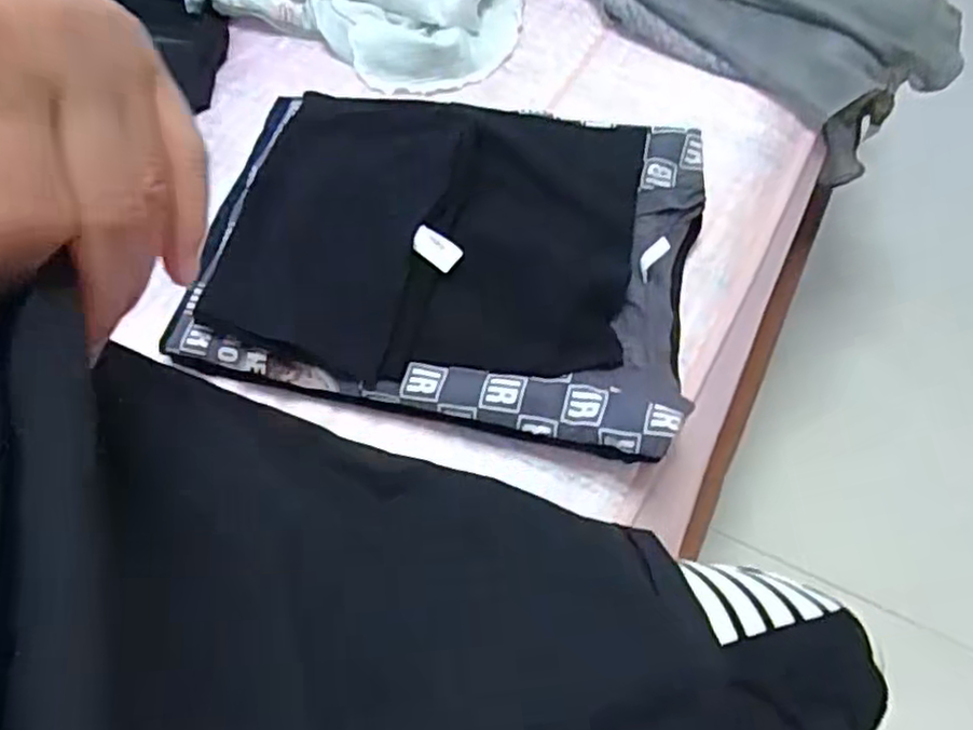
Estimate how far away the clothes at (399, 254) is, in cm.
57.8
